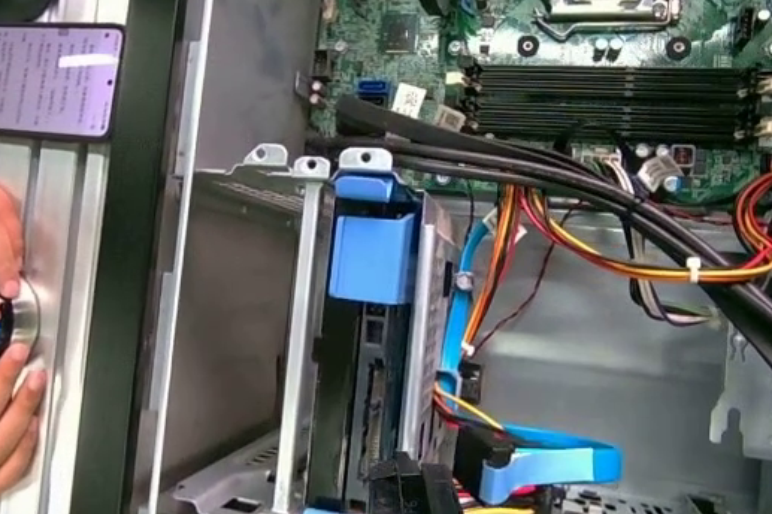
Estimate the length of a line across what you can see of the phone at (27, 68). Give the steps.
Actual span ≈ 7.8 cm
Endpoints: (24, 134), (30, 24)
Apparent span = √((30 - 24)² + (134 - 24)²) = 110 px
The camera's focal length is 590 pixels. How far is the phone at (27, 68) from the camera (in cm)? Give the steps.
Distance = focal length × actual span / apparent span = 590 × 7.8 / 110 = 41.8 cm
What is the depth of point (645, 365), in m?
0.309
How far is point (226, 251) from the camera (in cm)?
26.8
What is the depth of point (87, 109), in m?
0.390
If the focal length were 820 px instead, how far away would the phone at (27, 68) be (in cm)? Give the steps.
Distance = focal length × actual span / apparent span = 820 × 7.8 / 110 = 58.1 cm
